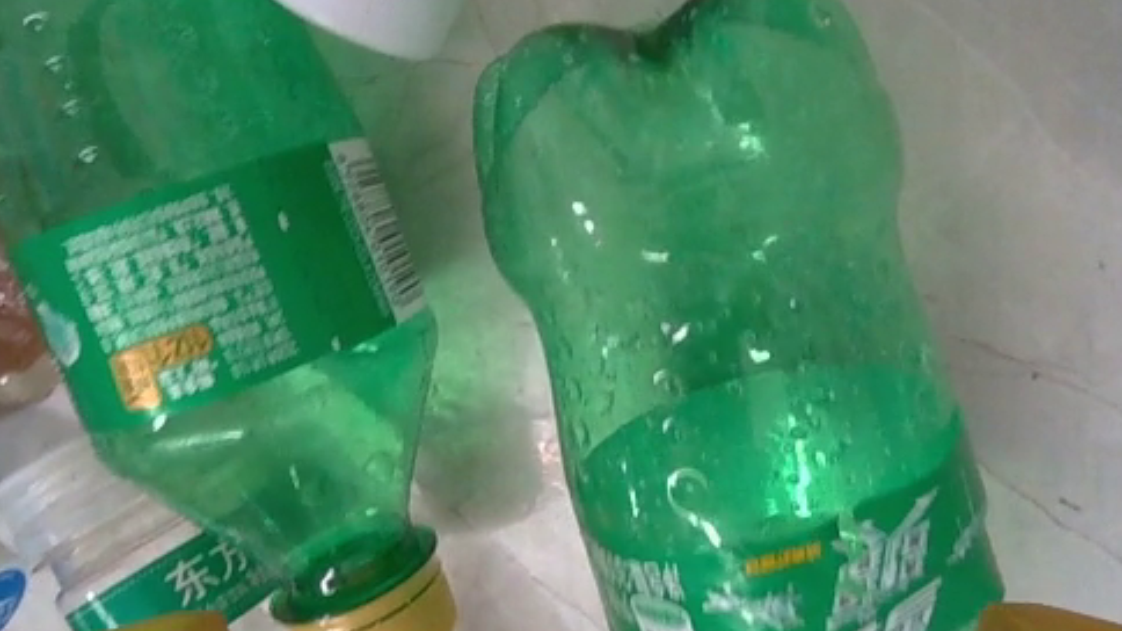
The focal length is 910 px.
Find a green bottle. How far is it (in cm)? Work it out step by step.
Position in the image: (694, 175)
Edge pixels: (577, 499), (949, 386)
Span in the image = √((949 - 577)² + (499 - 386)²) = 389 px
True span ≈ 5.5 cm
Distance from the camera = focal length · true span / span in the image = 910 · 5.5 / 389 = 12.9 cm
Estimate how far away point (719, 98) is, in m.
0.117
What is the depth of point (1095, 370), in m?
0.161
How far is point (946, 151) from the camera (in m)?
0.157
